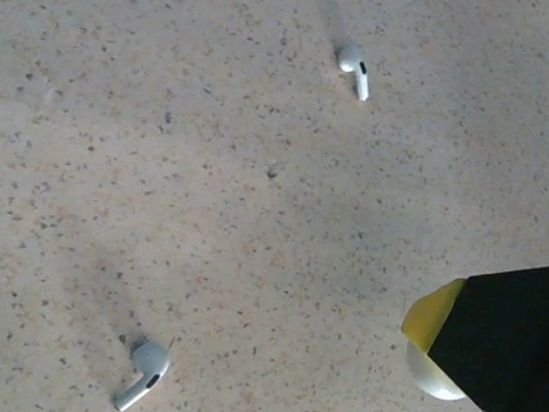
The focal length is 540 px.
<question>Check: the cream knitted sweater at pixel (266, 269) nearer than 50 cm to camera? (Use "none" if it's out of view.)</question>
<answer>none</answer>
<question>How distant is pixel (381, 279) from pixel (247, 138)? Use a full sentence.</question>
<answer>The Euclidean distance from pixel (247, 138) to pixel (381, 279) measures 12.3 cm.</answer>
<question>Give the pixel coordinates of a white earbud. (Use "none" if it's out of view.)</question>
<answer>(148, 378)</answer>
